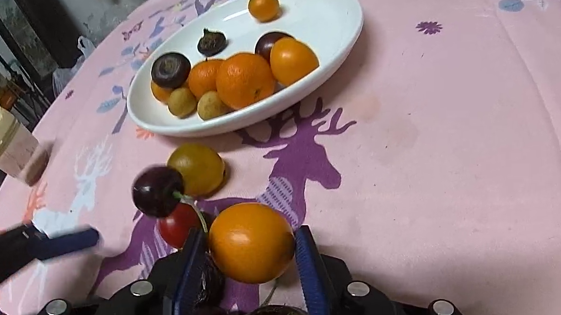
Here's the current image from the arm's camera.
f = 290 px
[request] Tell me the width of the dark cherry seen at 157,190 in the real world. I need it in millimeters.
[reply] roughly 27 millimeters
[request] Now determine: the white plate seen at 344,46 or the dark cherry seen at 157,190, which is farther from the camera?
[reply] the white plate
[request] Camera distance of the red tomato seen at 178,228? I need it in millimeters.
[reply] roughly 174 millimeters
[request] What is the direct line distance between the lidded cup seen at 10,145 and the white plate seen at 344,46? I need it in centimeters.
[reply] roughly 44.3 centimeters
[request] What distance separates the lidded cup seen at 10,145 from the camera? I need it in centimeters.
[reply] roughly 32.0 centimeters
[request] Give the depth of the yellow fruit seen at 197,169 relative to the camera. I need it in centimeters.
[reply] roughly 19.3 centimeters
